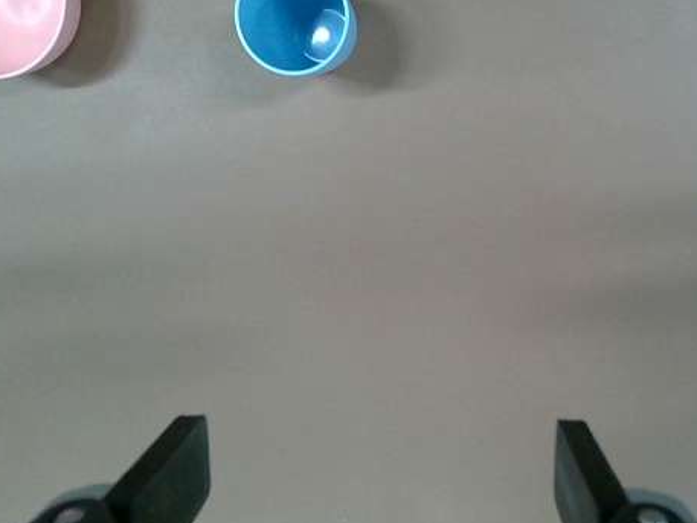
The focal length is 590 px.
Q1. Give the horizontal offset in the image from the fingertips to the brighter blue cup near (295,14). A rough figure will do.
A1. left: 92 millimeters

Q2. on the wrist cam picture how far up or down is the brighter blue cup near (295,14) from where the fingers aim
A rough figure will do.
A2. up: 188 millimeters

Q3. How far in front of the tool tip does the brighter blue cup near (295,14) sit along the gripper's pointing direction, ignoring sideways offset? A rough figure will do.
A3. 338 millimeters

